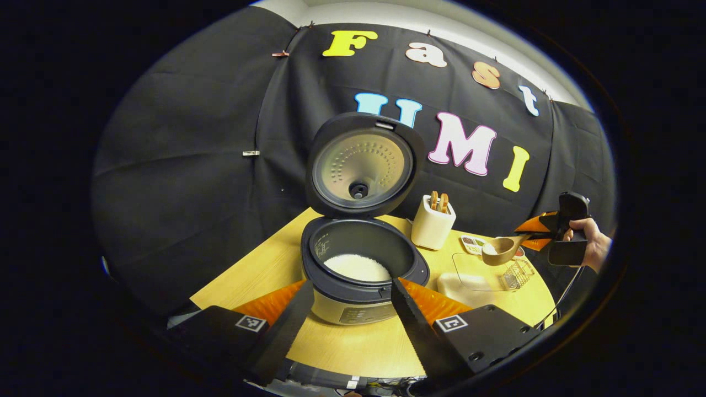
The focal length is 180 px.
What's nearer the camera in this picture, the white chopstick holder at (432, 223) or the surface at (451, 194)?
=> white chopstick holder at (432, 223)
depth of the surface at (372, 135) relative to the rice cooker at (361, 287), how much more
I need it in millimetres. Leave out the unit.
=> 54
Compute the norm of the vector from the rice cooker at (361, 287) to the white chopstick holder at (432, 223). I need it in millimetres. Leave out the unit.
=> 427
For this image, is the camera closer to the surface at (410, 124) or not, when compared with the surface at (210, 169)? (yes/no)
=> no
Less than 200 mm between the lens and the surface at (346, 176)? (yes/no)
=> no
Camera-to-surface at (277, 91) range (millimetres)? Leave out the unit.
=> 741
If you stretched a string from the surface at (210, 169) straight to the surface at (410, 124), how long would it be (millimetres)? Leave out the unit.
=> 956
